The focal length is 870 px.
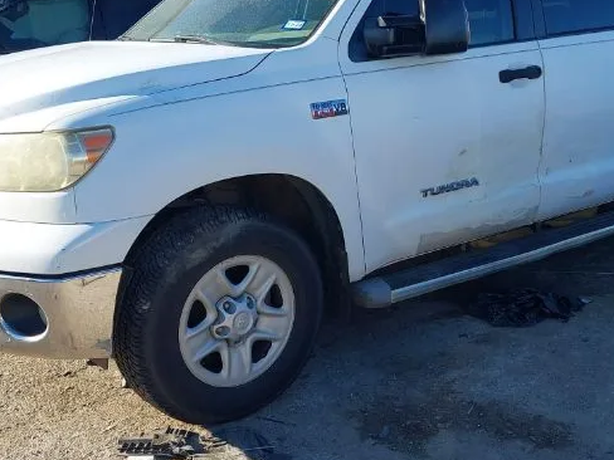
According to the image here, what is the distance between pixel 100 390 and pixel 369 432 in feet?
4.21

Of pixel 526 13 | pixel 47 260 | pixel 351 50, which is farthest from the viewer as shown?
pixel 526 13

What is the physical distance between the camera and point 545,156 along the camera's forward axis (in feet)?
14.5

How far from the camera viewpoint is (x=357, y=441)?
350 cm

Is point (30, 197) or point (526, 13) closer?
point (30, 197)

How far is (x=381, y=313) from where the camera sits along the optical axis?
15.6ft

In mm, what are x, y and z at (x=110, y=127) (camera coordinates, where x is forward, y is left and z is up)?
(3109, 701, 367)

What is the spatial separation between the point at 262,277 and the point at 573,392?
1.48m

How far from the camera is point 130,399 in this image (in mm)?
3923

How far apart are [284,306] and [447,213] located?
95 centimetres

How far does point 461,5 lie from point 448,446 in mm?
1902

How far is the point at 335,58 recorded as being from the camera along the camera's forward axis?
3.67 metres

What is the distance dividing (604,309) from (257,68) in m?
2.48

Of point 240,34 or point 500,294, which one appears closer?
point 240,34

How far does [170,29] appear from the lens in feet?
14.4

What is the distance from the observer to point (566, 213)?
15.5 feet

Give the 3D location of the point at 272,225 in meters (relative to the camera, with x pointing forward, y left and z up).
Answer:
(3.52, 0.14, 0.02)

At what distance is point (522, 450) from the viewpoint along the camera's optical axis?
337 cm

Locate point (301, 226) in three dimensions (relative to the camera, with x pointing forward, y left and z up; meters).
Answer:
(3.90, 0.02, 0.02)

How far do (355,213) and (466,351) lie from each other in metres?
1.02

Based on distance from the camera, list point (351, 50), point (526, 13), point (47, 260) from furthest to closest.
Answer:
point (526, 13), point (351, 50), point (47, 260)

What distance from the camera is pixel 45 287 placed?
3.07m
